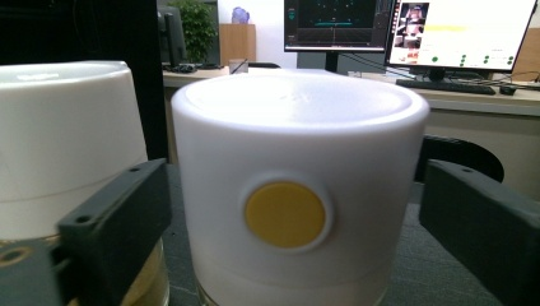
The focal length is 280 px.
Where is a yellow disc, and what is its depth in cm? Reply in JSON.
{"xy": [285, 216], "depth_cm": 4.3}
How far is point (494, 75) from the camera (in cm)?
150.6
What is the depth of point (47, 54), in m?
1.204
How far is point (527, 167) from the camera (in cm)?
126.0
